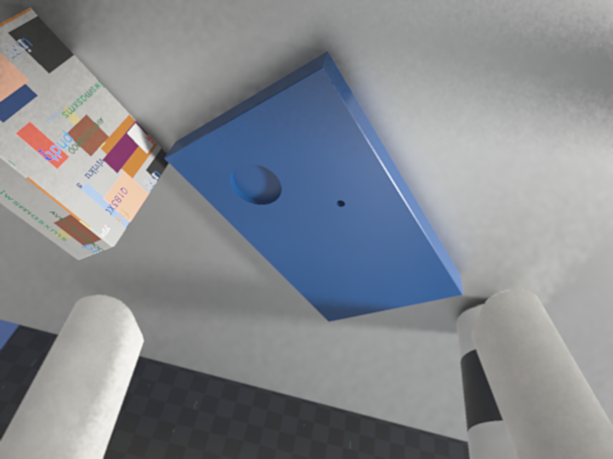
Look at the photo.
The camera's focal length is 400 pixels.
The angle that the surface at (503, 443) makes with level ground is 90 deg.
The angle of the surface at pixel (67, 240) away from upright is 90 deg.
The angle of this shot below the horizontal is 43 deg.
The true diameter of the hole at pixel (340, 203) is 0.2 in.
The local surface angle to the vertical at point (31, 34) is 0 deg.
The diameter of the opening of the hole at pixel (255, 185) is 1.2 in.
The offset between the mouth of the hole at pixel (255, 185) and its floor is 0.2 in.
